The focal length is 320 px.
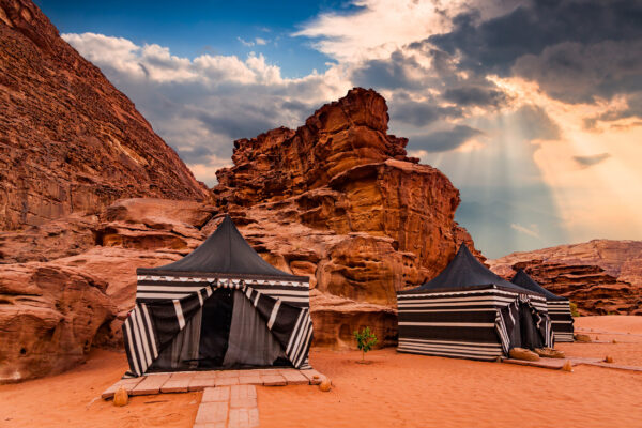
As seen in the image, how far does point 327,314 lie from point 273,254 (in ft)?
20.2

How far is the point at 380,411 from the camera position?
5.68m

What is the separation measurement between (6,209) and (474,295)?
3425cm

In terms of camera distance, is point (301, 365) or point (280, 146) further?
point (280, 146)

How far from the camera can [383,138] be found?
90.3 ft

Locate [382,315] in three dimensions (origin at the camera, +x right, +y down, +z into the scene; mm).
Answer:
(2898, 4763, 15227)

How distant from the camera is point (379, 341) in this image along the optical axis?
1511cm

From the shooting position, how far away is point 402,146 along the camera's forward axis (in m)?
38.2

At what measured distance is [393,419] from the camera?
206 inches

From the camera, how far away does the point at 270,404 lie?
5801 millimetres

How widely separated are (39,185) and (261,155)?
21300mm

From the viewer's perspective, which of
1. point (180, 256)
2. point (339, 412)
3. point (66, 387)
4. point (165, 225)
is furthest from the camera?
point (165, 225)

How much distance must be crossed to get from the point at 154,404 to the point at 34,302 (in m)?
5.73

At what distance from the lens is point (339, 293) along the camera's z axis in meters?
18.2

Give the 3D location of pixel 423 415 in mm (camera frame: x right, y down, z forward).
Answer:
(1734, 3422, 5484)

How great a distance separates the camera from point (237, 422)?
480cm

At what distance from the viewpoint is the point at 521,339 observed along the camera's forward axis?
13.1m

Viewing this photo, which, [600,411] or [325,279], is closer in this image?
[600,411]

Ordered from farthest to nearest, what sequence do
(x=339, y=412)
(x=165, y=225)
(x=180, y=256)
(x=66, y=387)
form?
(x=165, y=225) > (x=180, y=256) > (x=66, y=387) > (x=339, y=412)

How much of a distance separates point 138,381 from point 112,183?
1557 inches

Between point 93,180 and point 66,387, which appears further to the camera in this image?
point 93,180

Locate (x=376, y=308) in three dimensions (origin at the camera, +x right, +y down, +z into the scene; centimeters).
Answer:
(255, 438, 1496)

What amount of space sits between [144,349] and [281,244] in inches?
513
